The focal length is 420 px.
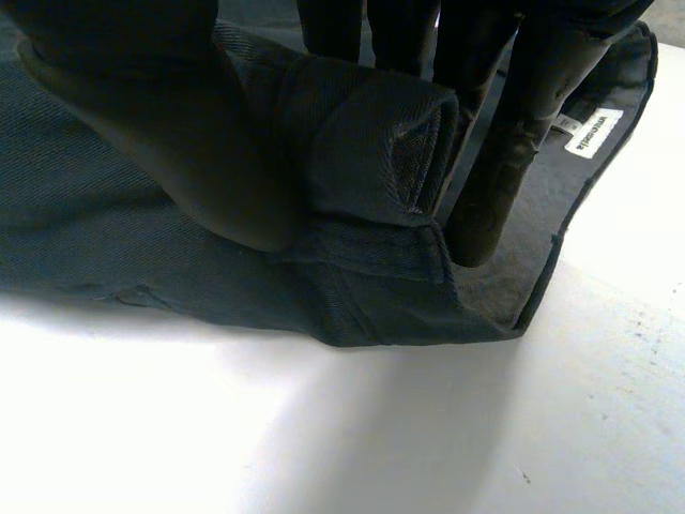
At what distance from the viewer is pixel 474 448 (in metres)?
0.123

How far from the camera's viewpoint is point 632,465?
12.4 cm

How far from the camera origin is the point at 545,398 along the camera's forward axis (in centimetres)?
13.6

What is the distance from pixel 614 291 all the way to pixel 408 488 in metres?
0.123

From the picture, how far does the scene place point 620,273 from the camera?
0.598 ft

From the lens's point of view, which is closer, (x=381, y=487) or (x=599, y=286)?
(x=381, y=487)

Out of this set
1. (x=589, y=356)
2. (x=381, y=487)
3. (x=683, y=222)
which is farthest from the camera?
(x=683, y=222)

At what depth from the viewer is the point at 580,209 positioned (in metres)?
0.212

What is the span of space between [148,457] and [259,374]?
38 mm

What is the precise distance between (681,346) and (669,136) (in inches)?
8.14

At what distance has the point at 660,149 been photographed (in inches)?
10.86

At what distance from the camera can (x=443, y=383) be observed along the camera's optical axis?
0.137 meters

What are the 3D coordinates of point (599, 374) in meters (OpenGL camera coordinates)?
(0.090, -0.042, -0.145)

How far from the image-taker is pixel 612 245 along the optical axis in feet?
0.641

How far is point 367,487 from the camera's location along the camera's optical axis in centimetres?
11.4

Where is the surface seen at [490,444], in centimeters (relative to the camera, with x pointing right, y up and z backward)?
(4.5, -5.7, -12.5)

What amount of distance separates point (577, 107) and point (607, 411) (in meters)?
0.224

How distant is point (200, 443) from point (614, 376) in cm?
13.8

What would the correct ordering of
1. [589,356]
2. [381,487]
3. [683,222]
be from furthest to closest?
[683,222], [589,356], [381,487]

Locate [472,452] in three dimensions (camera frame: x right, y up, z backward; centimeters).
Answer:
(3.9, -5.8, -12.3)

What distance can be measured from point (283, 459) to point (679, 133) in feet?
1.144

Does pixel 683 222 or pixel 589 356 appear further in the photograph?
pixel 683 222
